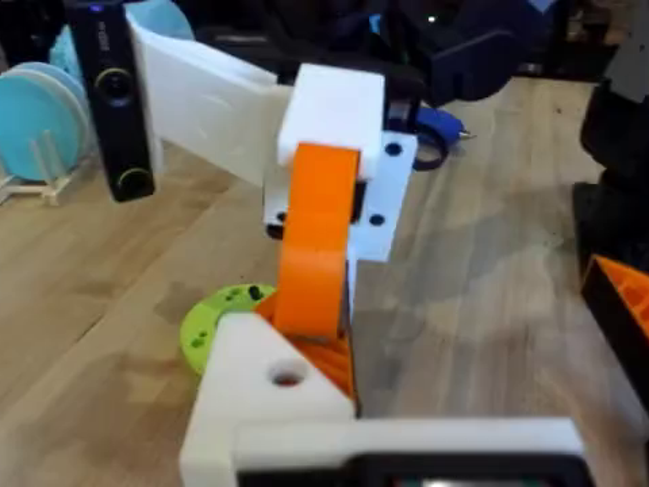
How far back from the lens is the cream-white holder seen at (x=54, y=167)?
~57.0 cm.
What's the depth to the point at (x=148, y=371)?
~36.6 cm.
I'm trying to figure out if the point at (x=452, y=146) or the point at (x=565, y=318) is closer to the camera. Which?
The point at (x=565, y=318).
Depth estimate for the point at (x=11, y=71), please.
~55.0 cm.
Depth-wise, which is further back, the point at (x=540, y=130) or the point at (x=514, y=333)?
The point at (x=540, y=130).
What's the 3D distance the point at (x=514, y=333) to the cream-white holder seen at (x=54, y=167)?
~51.3 cm.
Along the viewing direction, how far away is the point at (x=66, y=160)?
~57.5 cm.
